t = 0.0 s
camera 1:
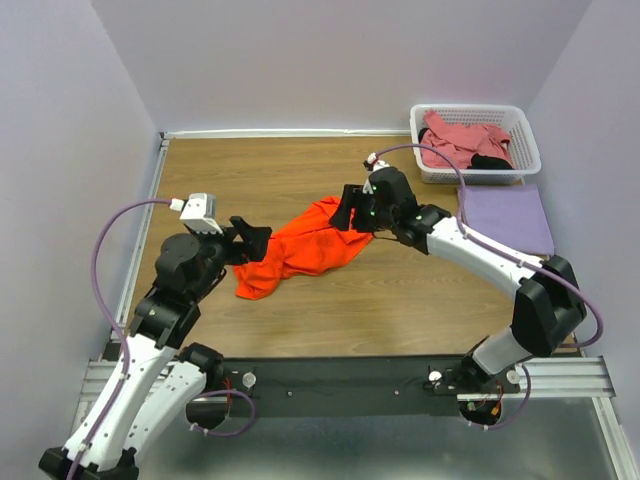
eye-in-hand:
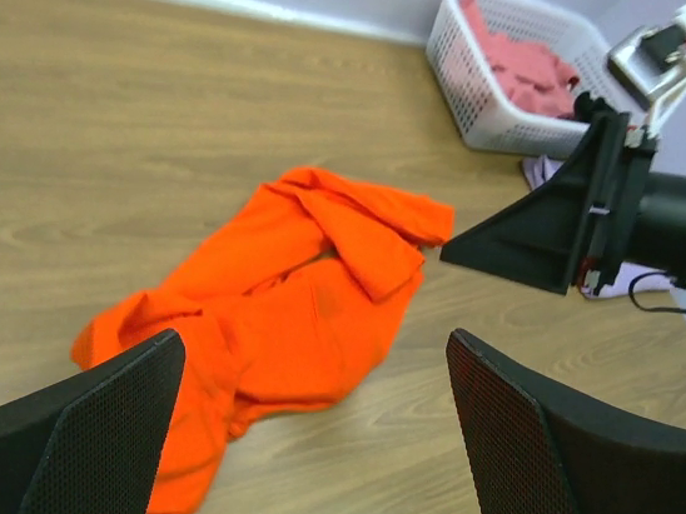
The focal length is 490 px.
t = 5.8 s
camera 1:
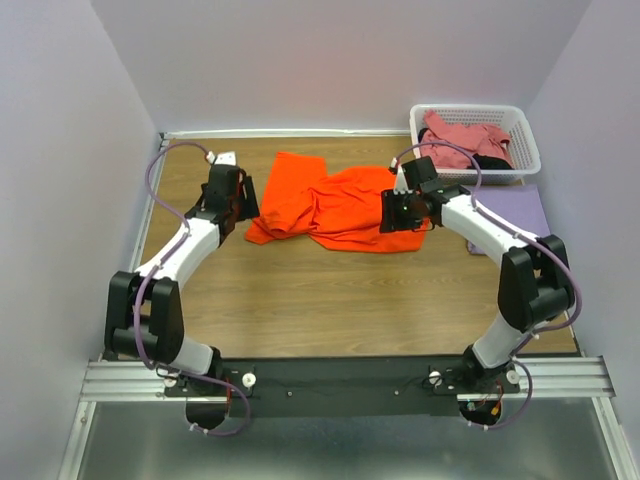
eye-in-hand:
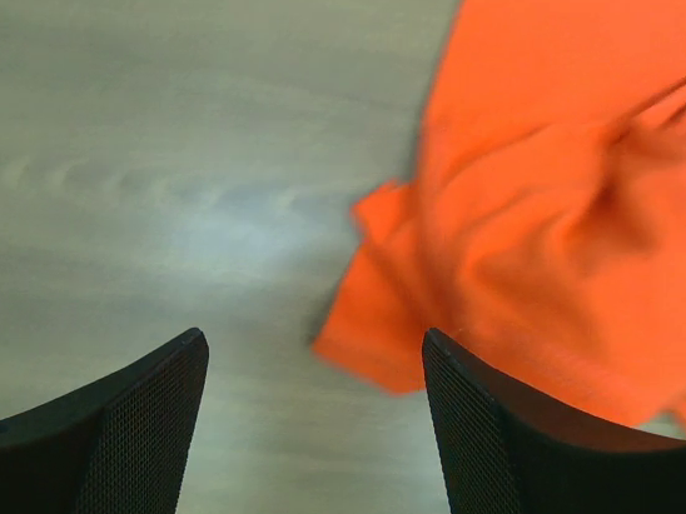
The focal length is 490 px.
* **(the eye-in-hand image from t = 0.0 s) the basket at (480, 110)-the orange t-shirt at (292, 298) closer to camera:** the orange t-shirt
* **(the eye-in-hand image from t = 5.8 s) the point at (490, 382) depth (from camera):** 9.9 centimetres
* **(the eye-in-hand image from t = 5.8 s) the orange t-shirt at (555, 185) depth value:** 24.4 centimetres
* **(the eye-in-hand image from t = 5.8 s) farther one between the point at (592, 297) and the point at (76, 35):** the point at (76, 35)
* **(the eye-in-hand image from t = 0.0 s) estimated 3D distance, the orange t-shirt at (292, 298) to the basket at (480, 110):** 39.1 centimetres
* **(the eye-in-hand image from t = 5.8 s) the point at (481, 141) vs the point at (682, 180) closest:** the point at (682, 180)
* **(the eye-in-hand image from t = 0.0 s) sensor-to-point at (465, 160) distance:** 68.0 centimetres
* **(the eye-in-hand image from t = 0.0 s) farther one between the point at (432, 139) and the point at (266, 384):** the point at (432, 139)
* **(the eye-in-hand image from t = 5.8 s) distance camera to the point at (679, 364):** 19.8 centimetres
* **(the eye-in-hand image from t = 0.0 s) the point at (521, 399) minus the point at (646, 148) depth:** -16.5 centimetres
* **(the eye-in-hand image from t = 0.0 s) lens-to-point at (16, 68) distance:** 44.5 centimetres
